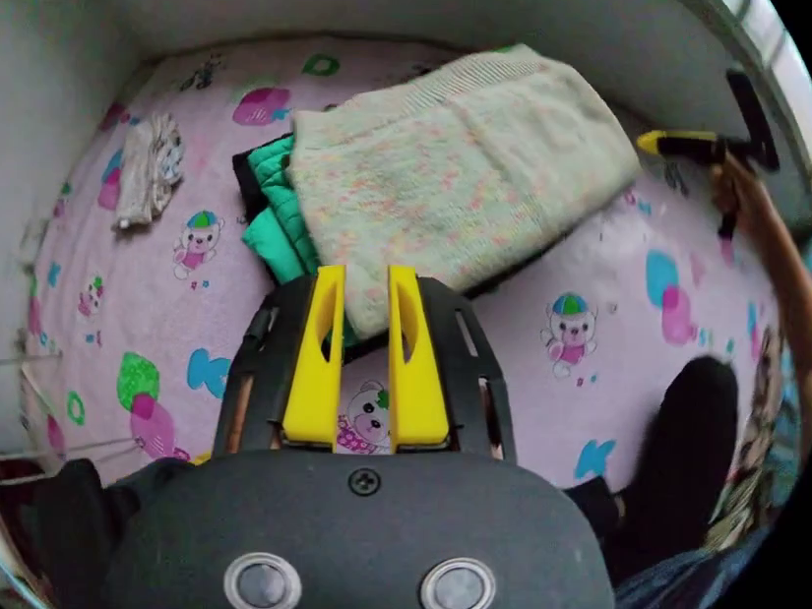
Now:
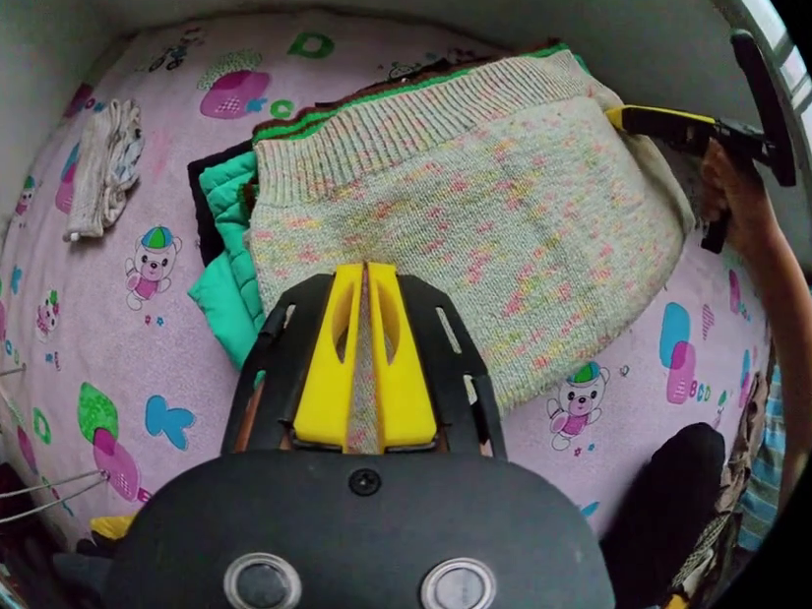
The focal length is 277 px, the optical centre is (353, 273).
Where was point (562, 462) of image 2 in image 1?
[565, 391]
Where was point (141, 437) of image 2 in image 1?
[181, 392]
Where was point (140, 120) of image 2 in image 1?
[179, 130]
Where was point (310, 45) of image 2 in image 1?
[320, 65]
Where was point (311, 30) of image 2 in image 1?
[320, 53]
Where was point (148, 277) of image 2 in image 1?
[194, 251]
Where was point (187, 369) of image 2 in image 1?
[230, 321]
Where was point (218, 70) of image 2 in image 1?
[244, 88]
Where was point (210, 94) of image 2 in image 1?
[240, 107]
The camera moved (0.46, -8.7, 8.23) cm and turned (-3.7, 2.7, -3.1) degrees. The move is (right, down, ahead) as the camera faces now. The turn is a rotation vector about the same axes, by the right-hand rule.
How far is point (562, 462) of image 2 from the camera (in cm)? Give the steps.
Same point in image 1: (565, 391)
Lens distortion: too large to triangulate
Estimated depth ≈ 27.0 cm
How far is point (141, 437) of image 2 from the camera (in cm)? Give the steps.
Same point in image 1: (181, 392)
Lens distortion: too large to triangulate
Estimated depth ≈ 29.2 cm
